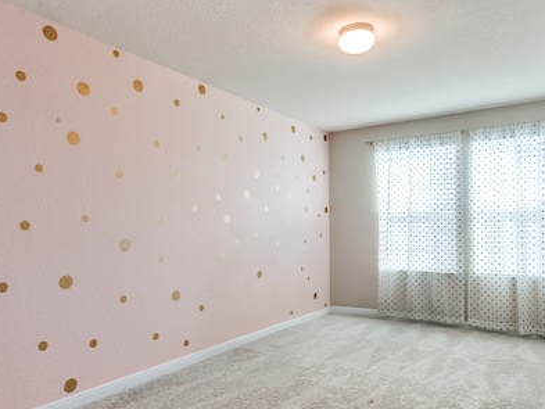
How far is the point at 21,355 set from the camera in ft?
7.50

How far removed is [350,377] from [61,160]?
7.73 ft

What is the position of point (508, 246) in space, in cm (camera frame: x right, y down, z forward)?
(229, 41, 408)

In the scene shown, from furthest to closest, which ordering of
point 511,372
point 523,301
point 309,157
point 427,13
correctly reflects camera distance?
point 309,157 → point 523,301 → point 511,372 → point 427,13

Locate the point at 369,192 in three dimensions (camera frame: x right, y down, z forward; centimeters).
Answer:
(115, -14, 501)

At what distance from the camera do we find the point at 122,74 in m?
2.92

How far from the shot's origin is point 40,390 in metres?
2.36

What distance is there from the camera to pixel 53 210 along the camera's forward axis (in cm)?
248

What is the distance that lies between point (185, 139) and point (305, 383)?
2.02 m

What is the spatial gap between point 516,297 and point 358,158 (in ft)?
7.30

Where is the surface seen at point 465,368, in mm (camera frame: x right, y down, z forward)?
(1436, 1220, 3104)

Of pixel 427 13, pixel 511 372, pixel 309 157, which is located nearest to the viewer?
pixel 427 13

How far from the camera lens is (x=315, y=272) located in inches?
195

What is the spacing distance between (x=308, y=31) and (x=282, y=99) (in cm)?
138

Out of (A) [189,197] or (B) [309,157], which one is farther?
(B) [309,157]

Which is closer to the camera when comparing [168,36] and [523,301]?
[168,36]

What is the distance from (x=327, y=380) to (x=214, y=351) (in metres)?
1.06

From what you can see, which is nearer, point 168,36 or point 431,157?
point 168,36

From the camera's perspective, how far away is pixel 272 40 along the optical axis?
2.76m

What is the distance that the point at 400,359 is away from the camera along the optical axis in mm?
3317

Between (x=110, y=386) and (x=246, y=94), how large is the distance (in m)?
2.57

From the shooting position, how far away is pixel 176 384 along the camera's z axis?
112 inches

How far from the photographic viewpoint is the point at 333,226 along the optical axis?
17.2 feet
